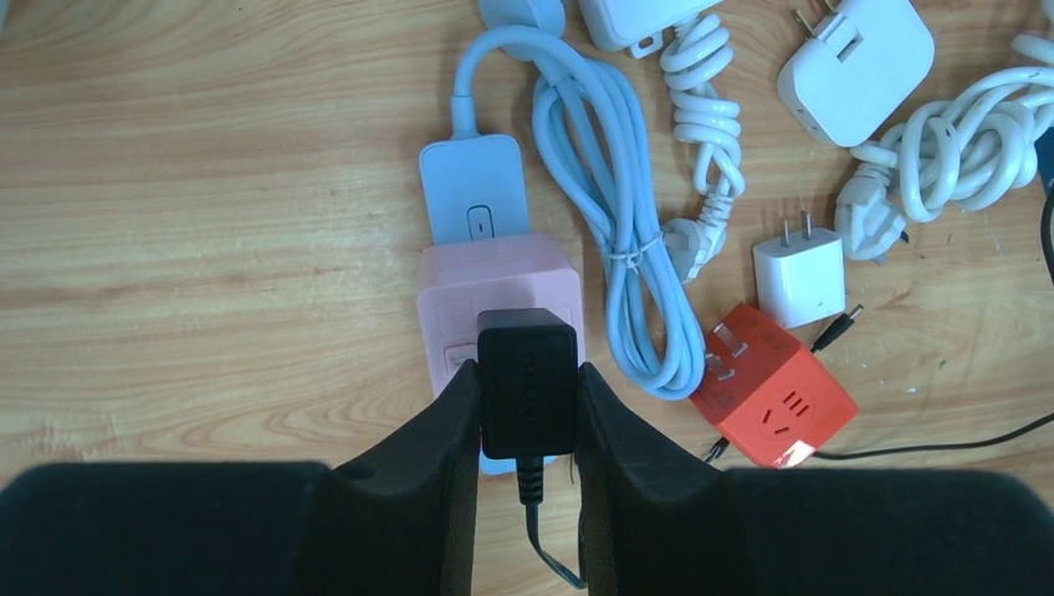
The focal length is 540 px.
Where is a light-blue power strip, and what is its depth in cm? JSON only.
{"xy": [471, 198], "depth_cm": 23.5}
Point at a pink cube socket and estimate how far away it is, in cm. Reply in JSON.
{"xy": [497, 281], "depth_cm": 18.9}
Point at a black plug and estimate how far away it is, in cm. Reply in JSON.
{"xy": [527, 395], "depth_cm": 13.4}
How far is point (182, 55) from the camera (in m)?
0.220
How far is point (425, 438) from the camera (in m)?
0.091
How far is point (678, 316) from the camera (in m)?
0.250
